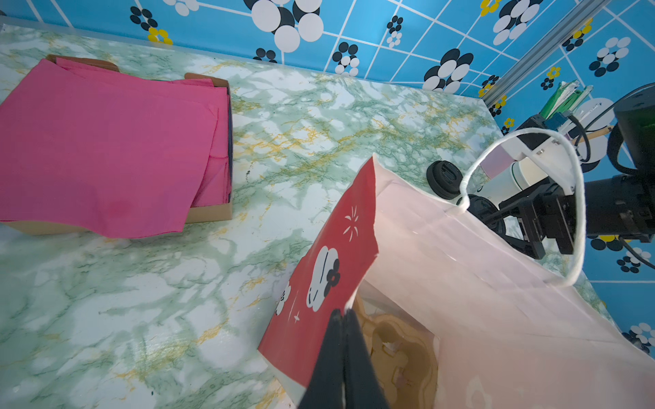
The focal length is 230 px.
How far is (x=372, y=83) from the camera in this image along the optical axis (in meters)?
0.609

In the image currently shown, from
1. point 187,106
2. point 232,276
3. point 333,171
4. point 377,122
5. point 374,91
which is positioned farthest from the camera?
point 374,91

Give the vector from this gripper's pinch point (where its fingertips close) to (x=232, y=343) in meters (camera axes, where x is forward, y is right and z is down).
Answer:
(0.185, -0.133, 0.125)

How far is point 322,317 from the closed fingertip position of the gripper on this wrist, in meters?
0.019

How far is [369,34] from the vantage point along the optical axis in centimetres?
54.1

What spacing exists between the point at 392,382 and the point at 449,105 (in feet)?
2.203

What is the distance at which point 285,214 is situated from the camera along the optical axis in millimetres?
372

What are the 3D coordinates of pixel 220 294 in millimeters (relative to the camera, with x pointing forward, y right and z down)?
(296, -156, 127)

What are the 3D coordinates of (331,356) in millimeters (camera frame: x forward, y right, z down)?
(68, -3, 46)

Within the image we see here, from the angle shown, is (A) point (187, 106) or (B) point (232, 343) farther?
(A) point (187, 106)

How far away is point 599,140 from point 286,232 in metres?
0.811

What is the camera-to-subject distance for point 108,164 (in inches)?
10.87

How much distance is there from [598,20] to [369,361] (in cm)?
94.6

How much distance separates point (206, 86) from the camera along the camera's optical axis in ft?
1.207

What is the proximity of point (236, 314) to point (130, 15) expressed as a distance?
0.510 metres

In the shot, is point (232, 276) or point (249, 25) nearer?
point (232, 276)

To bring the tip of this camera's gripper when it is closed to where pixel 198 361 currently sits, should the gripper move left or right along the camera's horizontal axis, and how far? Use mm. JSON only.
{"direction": "left", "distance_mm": 163}

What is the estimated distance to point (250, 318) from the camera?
0.972 ft

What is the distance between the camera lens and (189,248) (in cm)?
30.5

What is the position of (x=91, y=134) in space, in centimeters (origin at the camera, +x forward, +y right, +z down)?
(28.2, -30.8, -6.3)

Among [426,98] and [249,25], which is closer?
[249,25]

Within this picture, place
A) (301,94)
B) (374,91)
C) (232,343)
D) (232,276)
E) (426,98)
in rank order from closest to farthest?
(232,343) < (232,276) < (301,94) < (374,91) < (426,98)

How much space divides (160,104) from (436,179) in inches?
20.26

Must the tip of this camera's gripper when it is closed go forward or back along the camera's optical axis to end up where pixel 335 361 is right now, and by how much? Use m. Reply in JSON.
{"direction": "back", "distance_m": 0.028}

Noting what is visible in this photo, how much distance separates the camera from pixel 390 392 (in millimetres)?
311

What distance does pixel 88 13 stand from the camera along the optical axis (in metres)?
0.390

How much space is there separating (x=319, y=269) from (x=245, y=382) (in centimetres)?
23.1
